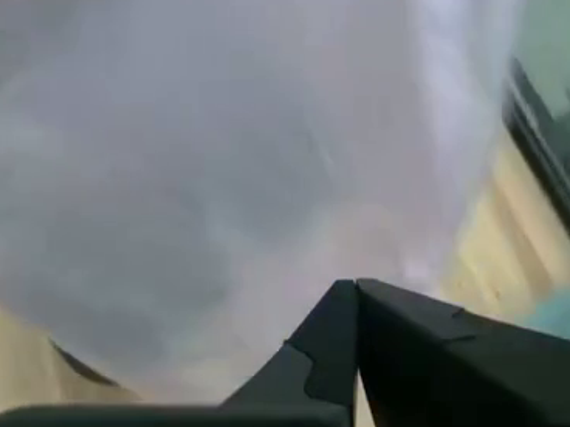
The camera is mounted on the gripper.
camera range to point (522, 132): 58.8 centimetres
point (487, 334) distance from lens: 6.5 centimetres
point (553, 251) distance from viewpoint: 54.5 centimetres
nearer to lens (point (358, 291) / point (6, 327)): point (358, 291)
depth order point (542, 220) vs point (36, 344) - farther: point (542, 220)
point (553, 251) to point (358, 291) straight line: 53.2 centimetres
